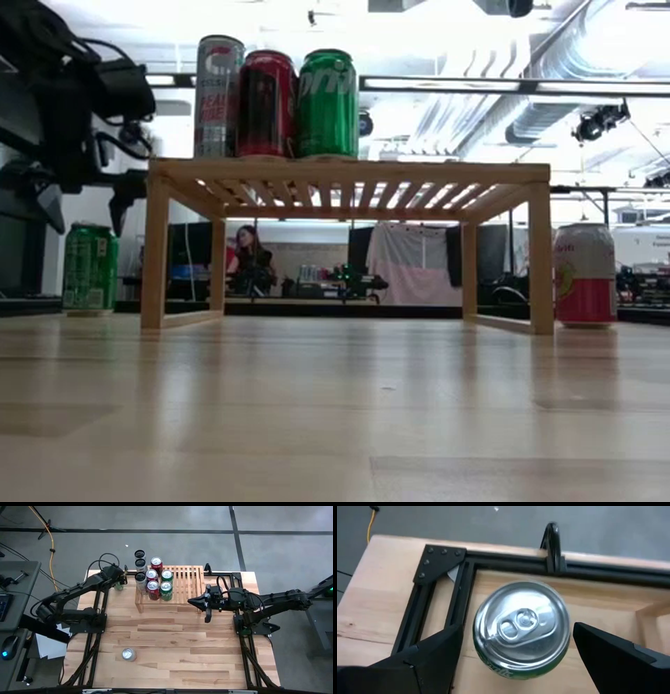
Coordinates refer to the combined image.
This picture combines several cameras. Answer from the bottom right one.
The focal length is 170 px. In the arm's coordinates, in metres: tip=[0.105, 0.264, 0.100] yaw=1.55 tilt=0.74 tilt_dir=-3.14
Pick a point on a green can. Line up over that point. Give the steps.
Green can: at (520, 630)
Spot straight below the gripper: (520, 631)
Error right in the image ≈ 0.000 m
Error up in the image ≈ 0.000 m
Image right, in the arm's axes = (cos(yaw), sin(yaw)) = (cos(1.55), sin(1.55)) = (0.021, 1.000)
Image up, in the arm's axes = (-sin(yaw), cos(yaw)) = (-1.000, 0.021)
Move = error right × image right + error up × image up = 0.000 × (0.021, 1.000) + 0.000 × (-1.000, 0.021) = (0.000, 0.000) m
New position = tip + move = (0.105, 0.264) + (0.000, 0.000) = (0.105, 0.264) m
Length of the move = √(0.000² + 0.000²) = 0.000 m
Lined up already (within 0.02 m)? 0.000 < 0.02, so yes
